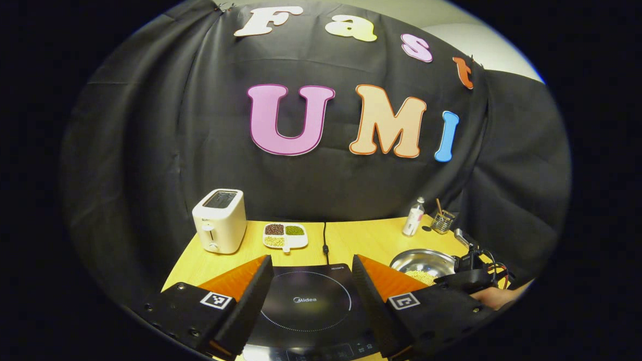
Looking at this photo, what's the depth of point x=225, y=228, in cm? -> I'd estimate 40.1 centimeters.
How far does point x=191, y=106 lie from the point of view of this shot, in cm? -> That's 47.1 centimeters.
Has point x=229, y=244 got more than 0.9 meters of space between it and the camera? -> Nope.
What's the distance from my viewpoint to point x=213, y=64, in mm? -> It's 426 millimeters away.
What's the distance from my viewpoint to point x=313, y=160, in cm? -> I'd estimate 61.2 centimeters.
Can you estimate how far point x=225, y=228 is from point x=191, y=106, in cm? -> It's about 53.6 centimeters.
